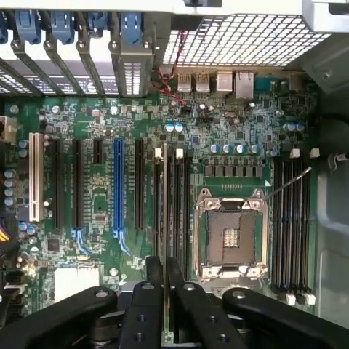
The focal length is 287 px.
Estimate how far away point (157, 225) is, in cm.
29.3
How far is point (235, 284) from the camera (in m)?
0.293
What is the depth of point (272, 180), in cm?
29.6
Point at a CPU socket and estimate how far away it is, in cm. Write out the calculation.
Pixel: (229, 236)
Edge pixels: (231, 197), (231, 277)
Size in pixels = 277 − 197 = 80 px
Real size ≈ 8.2 cm
Distance = focal length × real size ÷ size in pixels = 287 × 8.2 ÷ 80 = 29.4 cm
